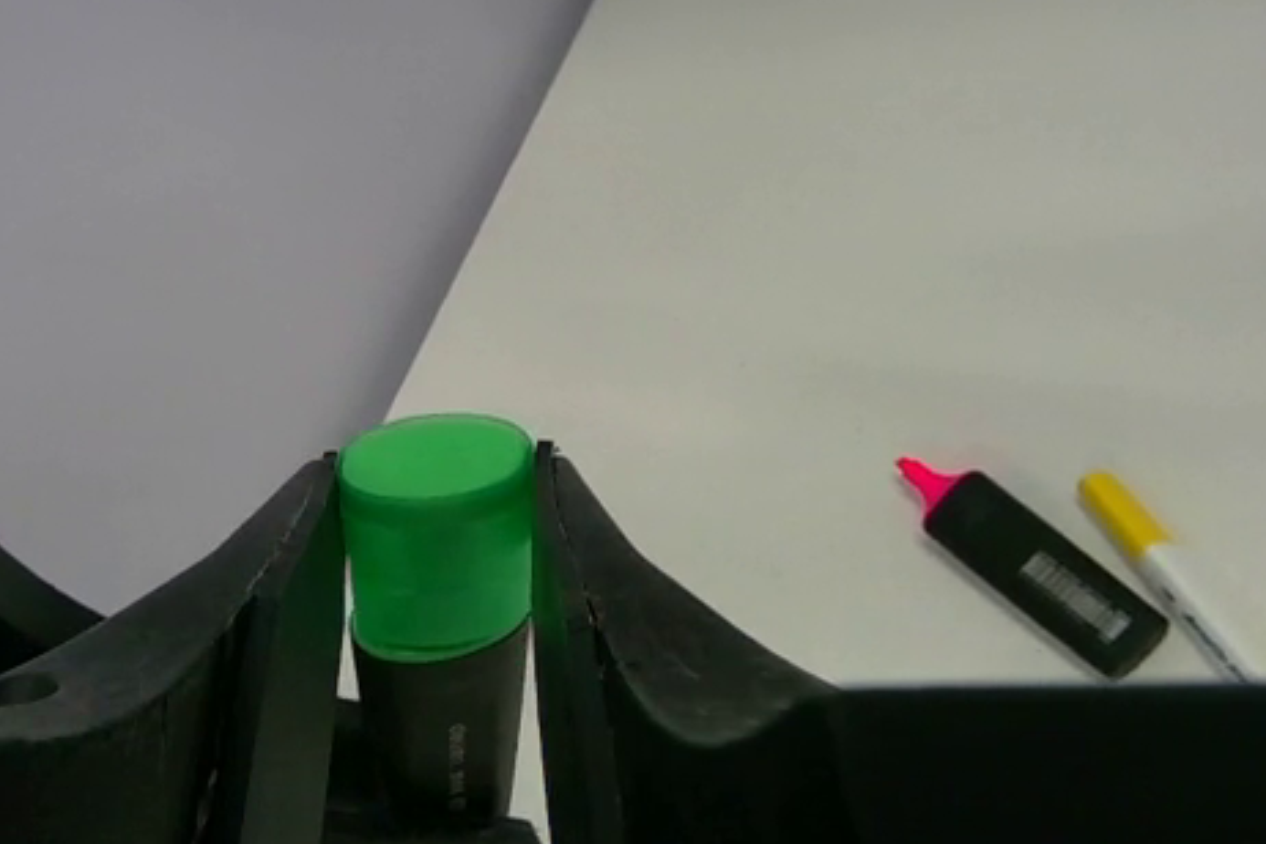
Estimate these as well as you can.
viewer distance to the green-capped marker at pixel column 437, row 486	5.4 inches.
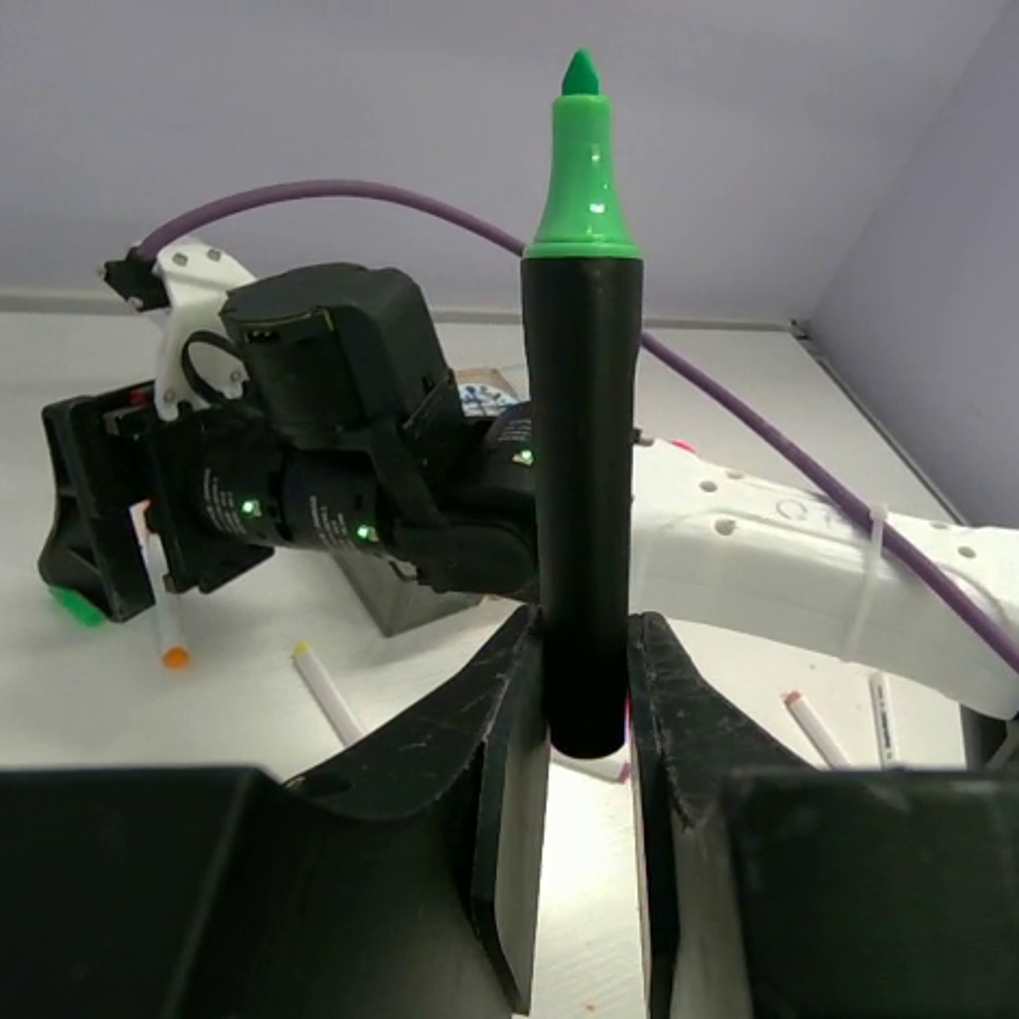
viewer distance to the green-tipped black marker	4.1 inches.
